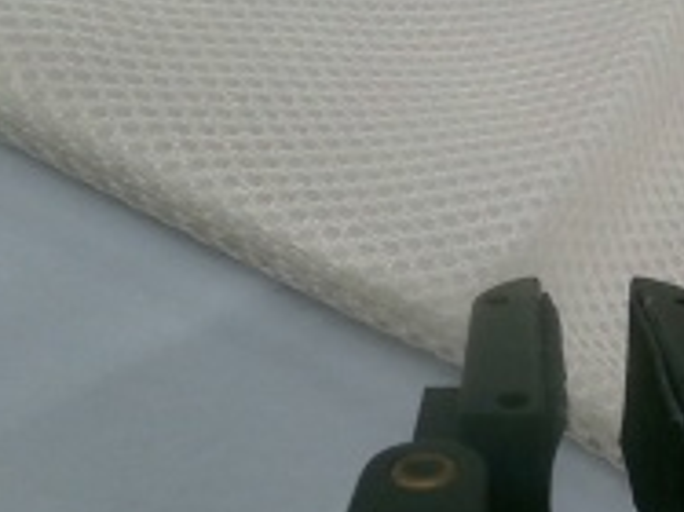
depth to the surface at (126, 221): 15 cm
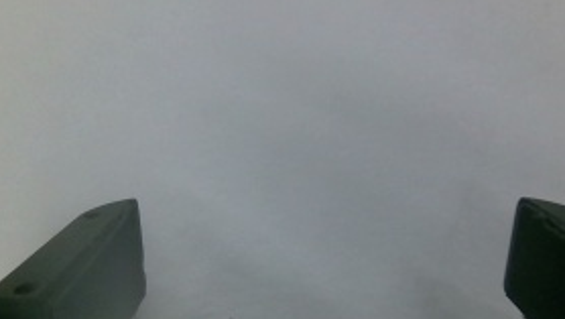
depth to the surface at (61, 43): 16 cm
